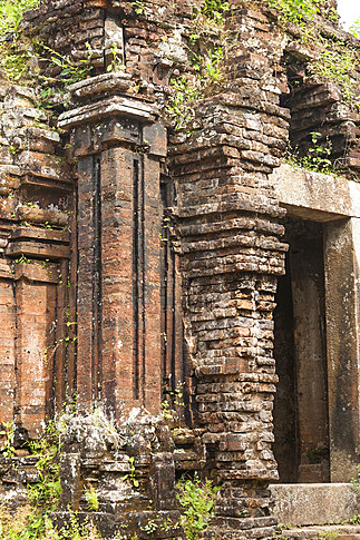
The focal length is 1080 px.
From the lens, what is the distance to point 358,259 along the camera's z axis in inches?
396

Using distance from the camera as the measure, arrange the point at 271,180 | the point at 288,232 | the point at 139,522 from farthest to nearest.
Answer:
the point at 288,232
the point at 271,180
the point at 139,522

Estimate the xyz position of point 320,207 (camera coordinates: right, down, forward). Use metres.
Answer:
(1.27, -0.56, 9.70)

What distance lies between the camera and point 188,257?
869cm

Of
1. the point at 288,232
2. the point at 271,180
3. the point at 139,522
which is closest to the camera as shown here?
the point at 139,522

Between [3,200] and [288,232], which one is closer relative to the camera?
[3,200]

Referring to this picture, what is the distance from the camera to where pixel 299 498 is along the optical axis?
8943 millimetres

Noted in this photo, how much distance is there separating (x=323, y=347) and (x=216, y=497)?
2785mm

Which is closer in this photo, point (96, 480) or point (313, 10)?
point (96, 480)

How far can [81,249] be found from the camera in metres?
8.19

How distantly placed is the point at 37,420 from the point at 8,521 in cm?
85

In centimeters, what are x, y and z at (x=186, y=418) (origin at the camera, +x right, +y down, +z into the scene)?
(5, 115, 843)

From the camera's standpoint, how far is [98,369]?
795 centimetres

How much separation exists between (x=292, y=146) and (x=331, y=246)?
3.66 ft

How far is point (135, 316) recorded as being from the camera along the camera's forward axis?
798 cm

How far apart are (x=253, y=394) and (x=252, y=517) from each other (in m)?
0.92

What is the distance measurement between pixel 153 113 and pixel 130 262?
1.18 metres

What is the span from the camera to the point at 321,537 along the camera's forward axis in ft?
28.2

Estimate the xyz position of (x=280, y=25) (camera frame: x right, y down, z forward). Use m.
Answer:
(0.92, -2.25, 9.79)

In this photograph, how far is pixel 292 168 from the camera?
9.48m

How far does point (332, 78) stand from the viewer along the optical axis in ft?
33.9

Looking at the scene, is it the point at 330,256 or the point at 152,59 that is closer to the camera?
the point at 152,59

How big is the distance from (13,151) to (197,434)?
106 inches
